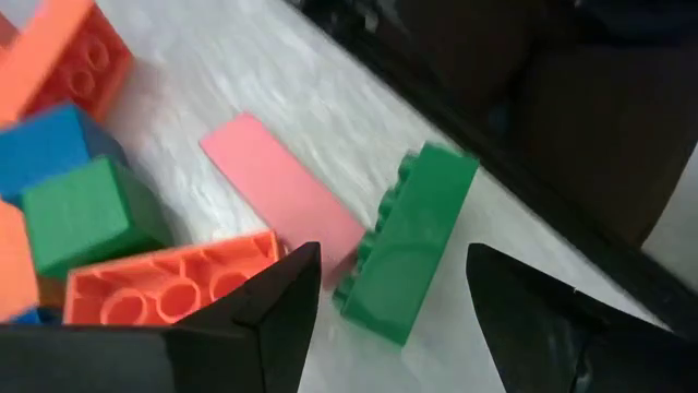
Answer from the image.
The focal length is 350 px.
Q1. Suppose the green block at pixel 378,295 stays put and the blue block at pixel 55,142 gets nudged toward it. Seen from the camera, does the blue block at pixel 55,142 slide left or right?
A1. Right

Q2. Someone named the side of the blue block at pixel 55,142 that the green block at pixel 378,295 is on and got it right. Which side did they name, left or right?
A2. Right

